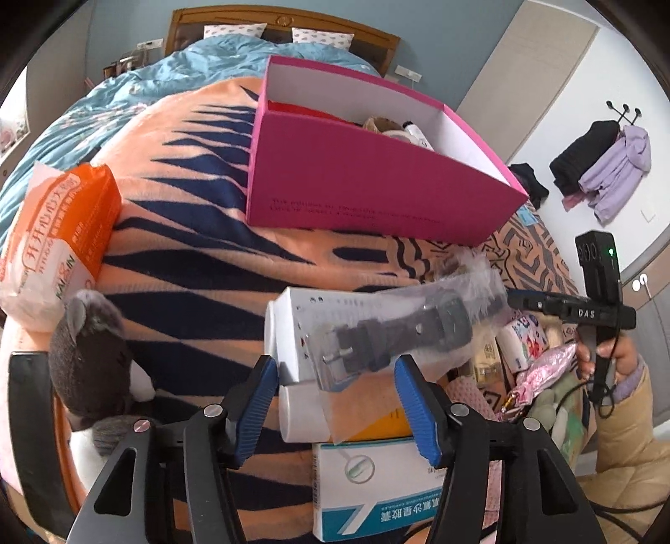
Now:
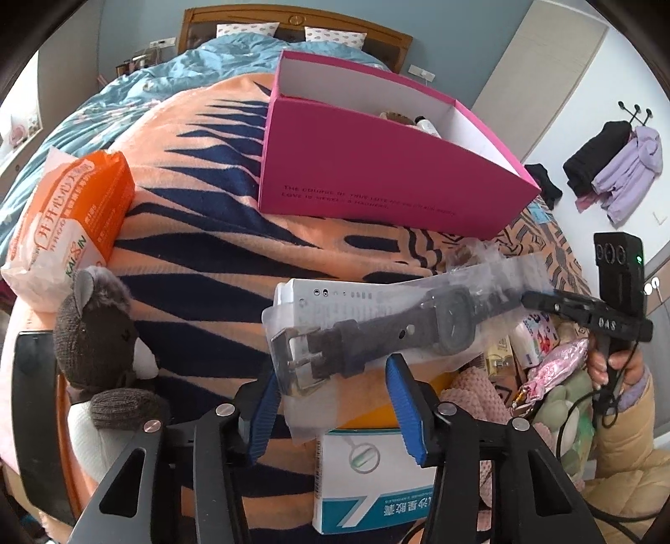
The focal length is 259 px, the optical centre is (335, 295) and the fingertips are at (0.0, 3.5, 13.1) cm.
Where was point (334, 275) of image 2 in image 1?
[325, 288]
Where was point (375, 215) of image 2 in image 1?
[364, 225]
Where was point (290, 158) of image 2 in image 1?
[279, 172]
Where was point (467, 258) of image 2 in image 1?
[454, 268]
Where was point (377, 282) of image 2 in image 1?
[367, 291]
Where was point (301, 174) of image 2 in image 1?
[289, 187]
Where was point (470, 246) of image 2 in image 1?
[458, 255]
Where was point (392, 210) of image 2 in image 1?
[380, 221]
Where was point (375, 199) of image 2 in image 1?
[364, 210]
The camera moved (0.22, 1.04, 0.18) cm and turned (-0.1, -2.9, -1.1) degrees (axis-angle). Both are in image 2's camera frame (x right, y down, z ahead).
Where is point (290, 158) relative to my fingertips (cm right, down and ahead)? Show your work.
Same point in image 1: (279, 172)
Lens distortion: too large to triangulate
Depth ≈ 16.8 cm
Right of the camera ≈ -3.3 cm
Down from the camera ≈ -10.0 cm
From the fingertips = (right, down, depth) - fingertips = (-3.3, -10.0, 16.8) - (0.0, 3.5, 13.1) = (-3.3, -13.5, 3.7) cm
Would closing now pinch that exact spot? no
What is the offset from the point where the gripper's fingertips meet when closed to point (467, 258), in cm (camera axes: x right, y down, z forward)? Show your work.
Same point in image 1: (454, 268)
Lens distortion: too large to triangulate
Depth ≈ 22.2 cm
Right of the camera ≈ 12.5 cm
Down from the camera ≈ -3.5 cm
From the fingertips = (right, down, depth) - fingertips = (12.5, -3.5, 22.2) - (0.0, 3.5, 13.1) = (12.5, -7.0, 9.1) cm
Would closing now pinch that exact spot? no
